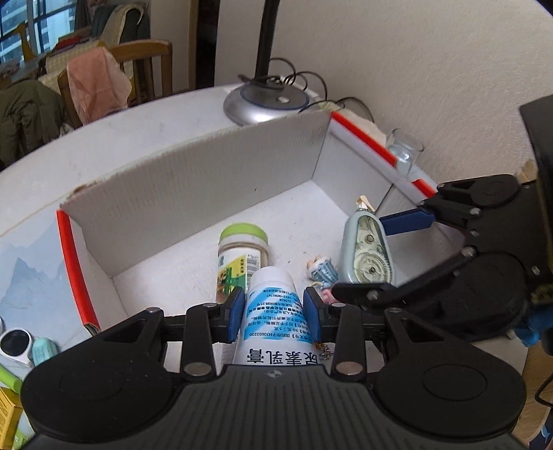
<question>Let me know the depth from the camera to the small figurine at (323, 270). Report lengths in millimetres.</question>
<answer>239 millimetres</answer>
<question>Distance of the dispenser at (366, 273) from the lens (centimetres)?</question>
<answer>18.3 centimetres</answer>
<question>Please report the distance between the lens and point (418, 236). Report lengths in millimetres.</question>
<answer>238 millimetres</answer>
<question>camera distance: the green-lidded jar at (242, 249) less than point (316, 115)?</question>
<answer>Yes</answer>
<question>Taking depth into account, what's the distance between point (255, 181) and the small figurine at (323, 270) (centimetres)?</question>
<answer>11.6 centimetres</answer>
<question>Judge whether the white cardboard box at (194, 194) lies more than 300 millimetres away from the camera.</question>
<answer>No</answer>
